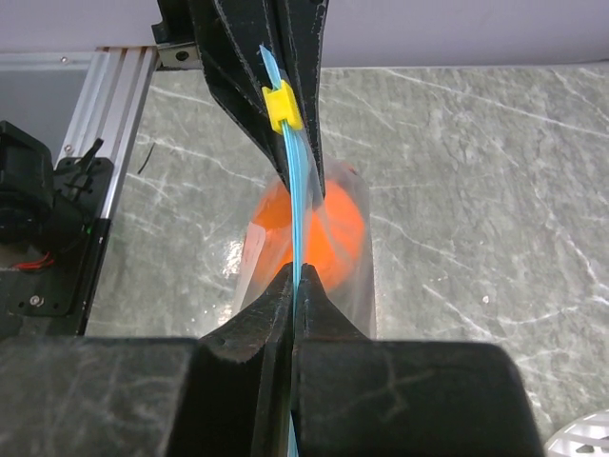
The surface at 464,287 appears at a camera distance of 15.8 inches.
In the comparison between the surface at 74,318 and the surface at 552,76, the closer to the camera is the surface at 74,318.
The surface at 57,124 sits 20.2 inches from the camera.
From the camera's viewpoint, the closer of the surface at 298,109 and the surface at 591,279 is the surface at 298,109.
